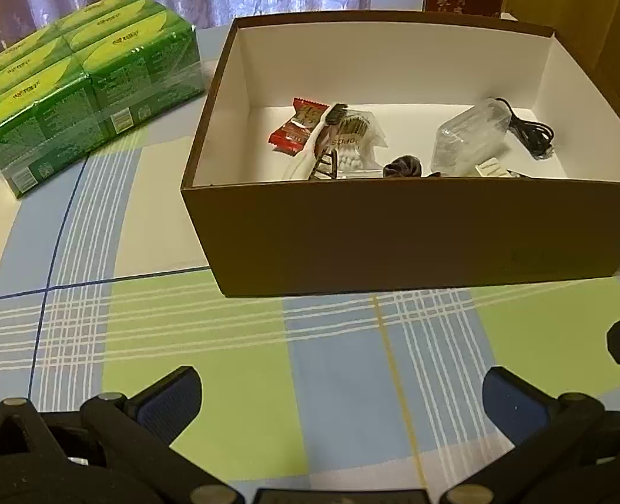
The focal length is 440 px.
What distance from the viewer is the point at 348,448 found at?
0.858 ft

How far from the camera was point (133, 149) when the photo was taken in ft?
1.474

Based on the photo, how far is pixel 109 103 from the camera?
0.421m

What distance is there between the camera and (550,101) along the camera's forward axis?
41.0cm

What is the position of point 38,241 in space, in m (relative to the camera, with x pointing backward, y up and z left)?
(-0.382, 0.013, 0.275)

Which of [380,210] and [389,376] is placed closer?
[380,210]

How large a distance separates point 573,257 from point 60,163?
51.2cm

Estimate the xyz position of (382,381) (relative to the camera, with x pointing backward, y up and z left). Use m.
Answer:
(-0.289, -0.088, -0.049)

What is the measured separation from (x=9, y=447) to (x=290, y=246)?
0.224 metres

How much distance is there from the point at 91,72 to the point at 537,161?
0.475 meters

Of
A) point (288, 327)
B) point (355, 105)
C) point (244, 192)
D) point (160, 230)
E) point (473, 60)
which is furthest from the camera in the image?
point (355, 105)

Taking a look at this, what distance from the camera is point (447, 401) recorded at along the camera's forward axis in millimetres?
275

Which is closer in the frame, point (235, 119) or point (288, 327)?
point (288, 327)

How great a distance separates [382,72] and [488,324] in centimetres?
28.3

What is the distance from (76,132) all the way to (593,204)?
482 mm

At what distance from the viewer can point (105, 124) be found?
0.437 meters

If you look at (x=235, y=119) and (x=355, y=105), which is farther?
(x=355, y=105)

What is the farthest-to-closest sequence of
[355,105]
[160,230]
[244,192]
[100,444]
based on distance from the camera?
[355,105], [160,230], [244,192], [100,444]

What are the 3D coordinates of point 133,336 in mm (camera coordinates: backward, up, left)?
(-319, -64, 139)

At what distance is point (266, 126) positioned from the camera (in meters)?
0.453

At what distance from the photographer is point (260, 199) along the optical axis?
248 millimetres

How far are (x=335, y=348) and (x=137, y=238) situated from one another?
205 mm

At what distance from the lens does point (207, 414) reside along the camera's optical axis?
0.920 feet
